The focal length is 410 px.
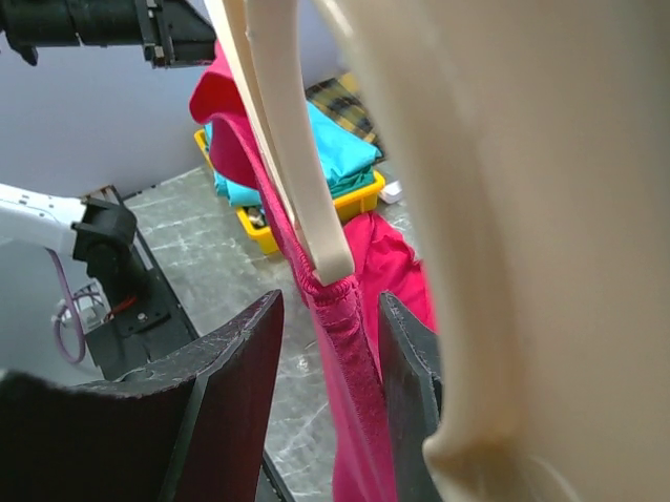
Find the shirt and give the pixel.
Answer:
(356, 418)

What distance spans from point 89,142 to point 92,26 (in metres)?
0.465

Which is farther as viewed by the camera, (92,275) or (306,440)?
(92,275)

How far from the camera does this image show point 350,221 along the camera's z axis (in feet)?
2.341

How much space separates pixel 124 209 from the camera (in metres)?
0.596

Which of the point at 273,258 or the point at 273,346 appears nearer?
the point at 273,346

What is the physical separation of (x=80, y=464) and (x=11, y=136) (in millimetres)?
880

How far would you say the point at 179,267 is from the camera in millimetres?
688

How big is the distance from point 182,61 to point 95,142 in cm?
47.2

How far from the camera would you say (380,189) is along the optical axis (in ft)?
2.305

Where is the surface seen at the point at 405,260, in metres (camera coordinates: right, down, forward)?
(0.108, 0.015, 0.627)

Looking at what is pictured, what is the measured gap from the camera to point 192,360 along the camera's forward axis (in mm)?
84

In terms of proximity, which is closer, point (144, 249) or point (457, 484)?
point (457, 484)

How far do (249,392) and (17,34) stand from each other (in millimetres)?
445

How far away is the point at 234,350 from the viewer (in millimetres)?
90

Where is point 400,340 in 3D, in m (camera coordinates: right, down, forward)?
(0.015, 0.021, 0.095)

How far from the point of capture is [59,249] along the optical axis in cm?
54.4

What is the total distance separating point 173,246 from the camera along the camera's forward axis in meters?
0.724
